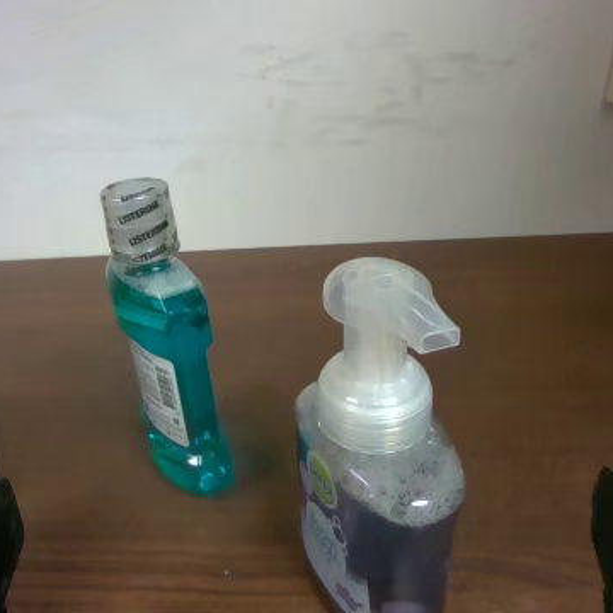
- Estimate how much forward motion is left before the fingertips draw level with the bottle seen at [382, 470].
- 74 mm.
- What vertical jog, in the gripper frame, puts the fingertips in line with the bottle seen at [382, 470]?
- 57 mm down.
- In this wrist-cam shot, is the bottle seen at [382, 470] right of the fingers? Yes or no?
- Yes.
